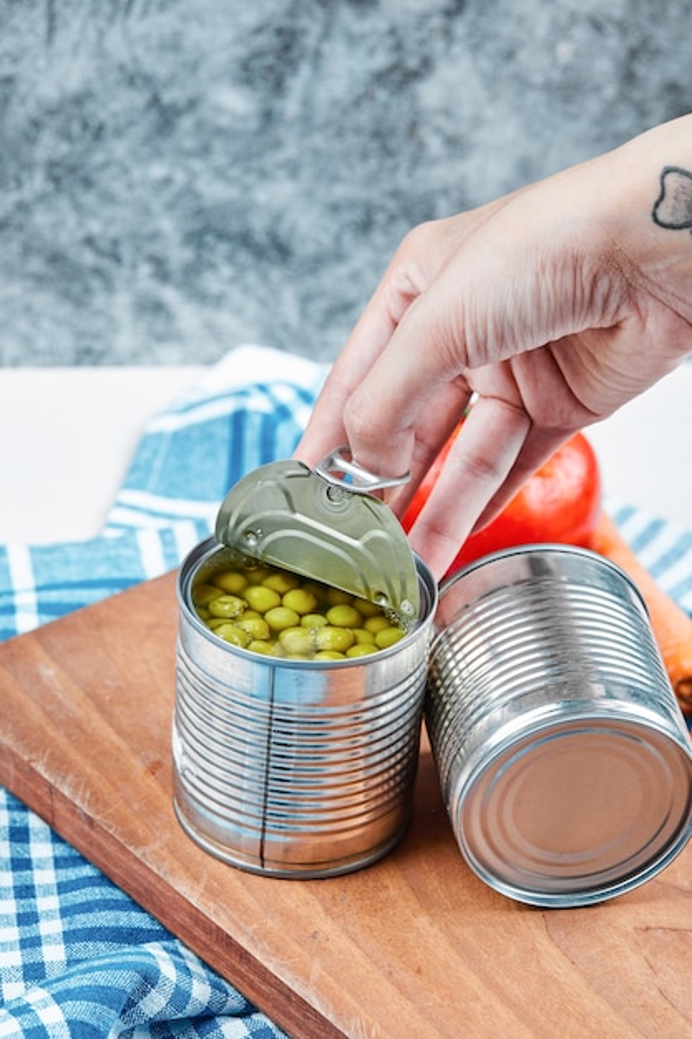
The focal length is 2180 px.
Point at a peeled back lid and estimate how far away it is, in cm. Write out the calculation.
Position in the image: (324, 530)
Endpoints: (234, 487), (417, 575)
Size in the image = sqrt((417 - 234)^2 + (575 - 487)^2) = 203 px
Real size: about 5.5 cm
Distance = focal length * real size / size in the image = 2180 * 5.5 / 203 = 59.1 cm
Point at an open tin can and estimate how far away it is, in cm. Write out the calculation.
Position in the image: (302, 716)
Endpoints: (286, 875), (319, 477)
Size in the image = sqrt((319 - 286)^2 + (875 - 477)^2) = 399 px
Real size: about 10.9 cm
Distance = focal length * real size / size in the image = 2180 * 10.9 / 399 = 59.6 cm
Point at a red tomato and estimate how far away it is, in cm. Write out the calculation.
Position in the image: (533, 503)
Endpoints: (407, 530), (599, 487)
Size in the image = sqrt((599 - 407)^2 + (530 - 487)^2) = 197 px
Real size: about 6.8 cm
Distance = focal length * real size / size in the image = 2180 * 6.8 / 197 = 75.2 cm
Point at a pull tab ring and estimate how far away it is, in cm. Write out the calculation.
Position in the image: (354, 473)
Endpoints: (317, 463), (407, 482)
Size in the image = sqrt((407 - 317)^2 + (482 - 463)^2) = 92 px
Real size: about 2.6 cm
Distance = focal length * real size / size in the image = 2180 * 2.6 / 92 = 61.6 cm
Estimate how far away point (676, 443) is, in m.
0.937
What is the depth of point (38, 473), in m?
0.870
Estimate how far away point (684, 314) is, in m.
0.609
